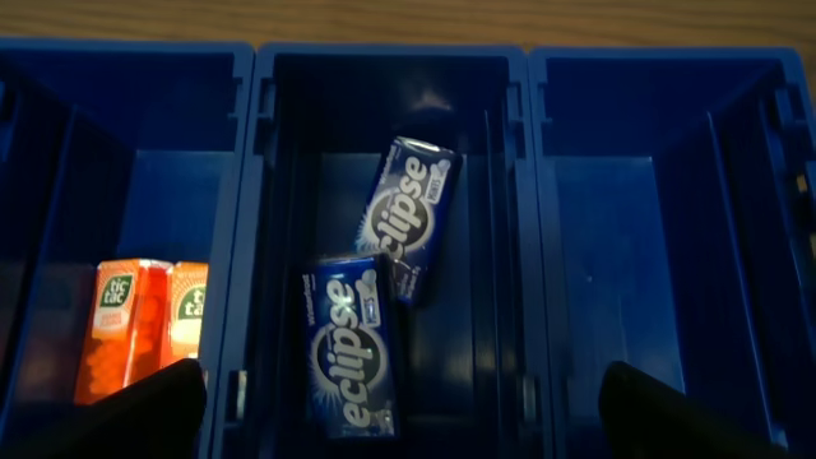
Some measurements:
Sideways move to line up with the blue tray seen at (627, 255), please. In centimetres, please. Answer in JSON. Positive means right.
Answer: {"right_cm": 11.2}
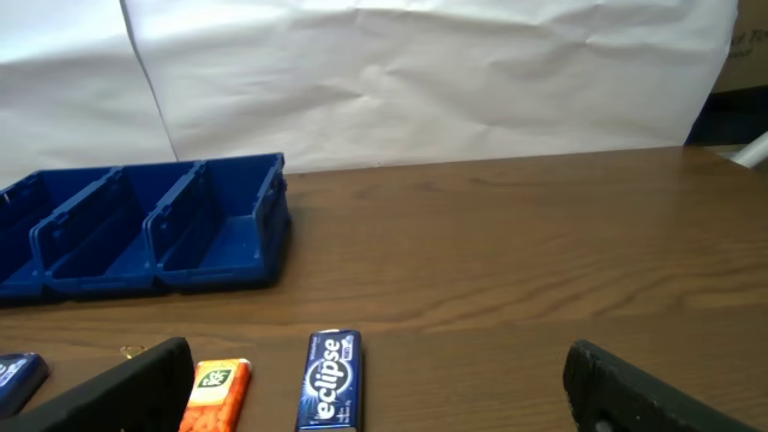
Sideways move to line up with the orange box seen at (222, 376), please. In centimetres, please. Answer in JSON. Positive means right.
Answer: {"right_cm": -11.5}
